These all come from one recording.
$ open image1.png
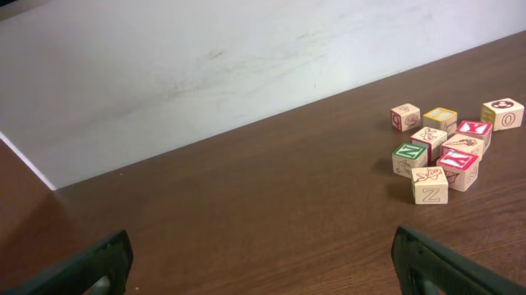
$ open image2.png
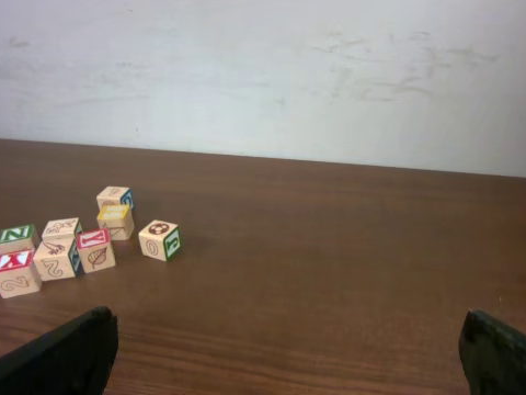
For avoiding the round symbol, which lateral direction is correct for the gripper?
right

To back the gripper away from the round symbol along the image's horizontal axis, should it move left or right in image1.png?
left

